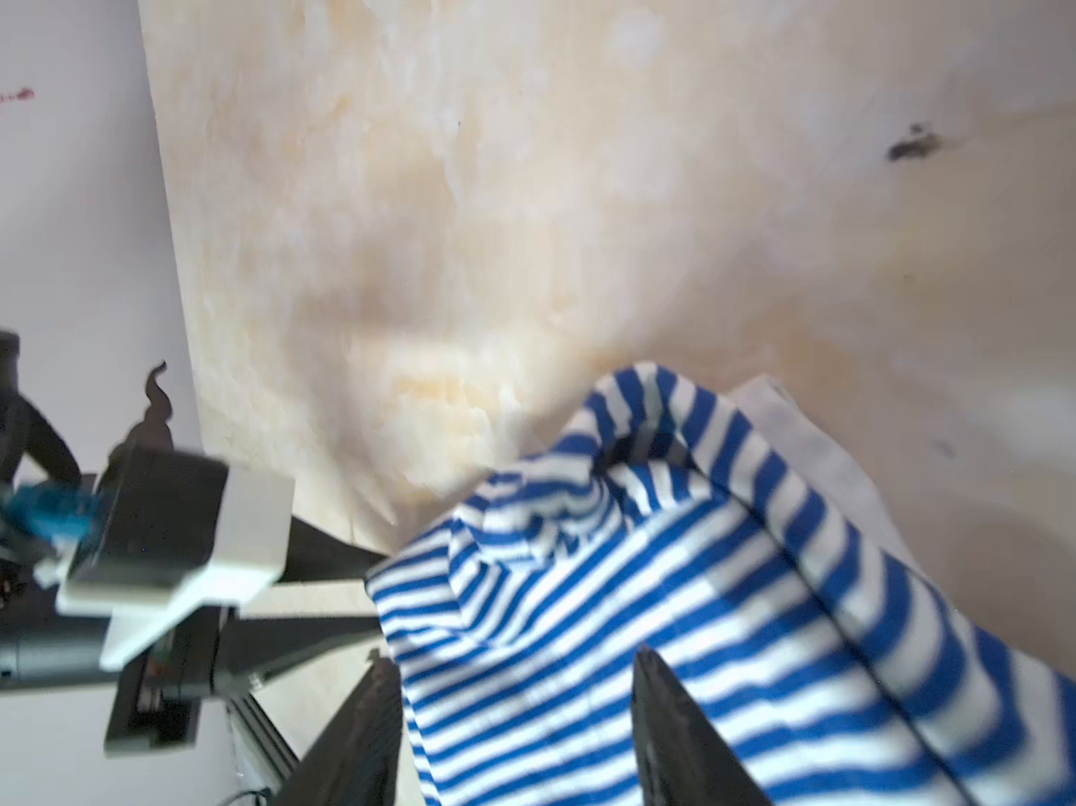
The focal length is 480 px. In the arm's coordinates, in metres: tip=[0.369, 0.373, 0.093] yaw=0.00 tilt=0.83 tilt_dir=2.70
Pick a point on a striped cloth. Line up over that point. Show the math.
Striped cloth: pixel (915, 739)
Spot straight below the gripper: (649, 578)
Gap right in the picture ~ 0.059 m
Gap up in the picture ~ -0.010 m
Picture right, in the arm's axes = (cos(yaw), sin(yaw)) = (cos(0.00), sin(0.00)) = (1.000, 0.000)
Picture up, in the arm's axes = (-sin(yaw), cos(yaw)) = (0.000, 1.000)
Move = gap right * picture right + gap up * picture up = 0.059 * (1.000, 0.000) + (-0.010) * (0.000, 1.000) = (0.059, -0.010) m
New position = tip + move = (0.369, 0.373) + (0.059, -0.010) = (0.428, 0.363) m
Distance to move = sqrt(0.059**2 + (-0.010)**2) = 0.060 m
Lined up to begin with (within 0.02 m)? 0.060 >= 0.02, so no
